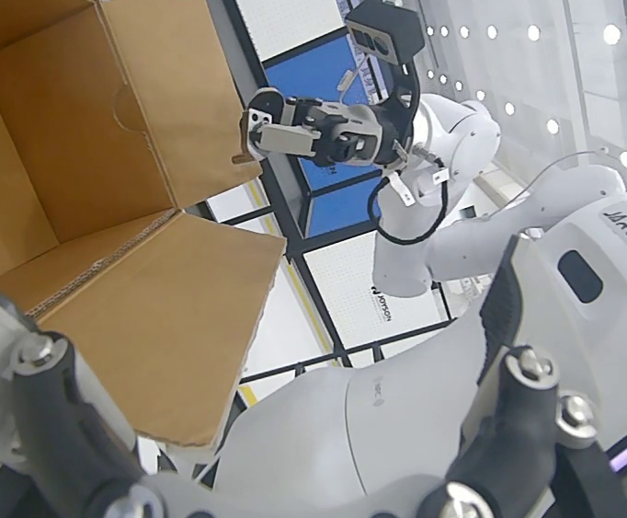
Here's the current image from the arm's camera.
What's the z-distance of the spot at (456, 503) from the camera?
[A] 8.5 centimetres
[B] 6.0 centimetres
[B] 6.0 centimetres
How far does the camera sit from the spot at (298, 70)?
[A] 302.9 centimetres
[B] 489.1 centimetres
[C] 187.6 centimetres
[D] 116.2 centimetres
[A] 302.9 centimetres
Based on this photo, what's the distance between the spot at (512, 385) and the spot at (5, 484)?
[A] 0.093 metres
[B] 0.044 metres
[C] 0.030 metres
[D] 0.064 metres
[A] 0.093 metres
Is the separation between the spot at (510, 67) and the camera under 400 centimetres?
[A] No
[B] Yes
[A] No
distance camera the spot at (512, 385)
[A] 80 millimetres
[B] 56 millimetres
[A] 80 millimetres
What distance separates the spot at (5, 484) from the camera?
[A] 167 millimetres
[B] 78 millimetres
[B] 78 millimetres
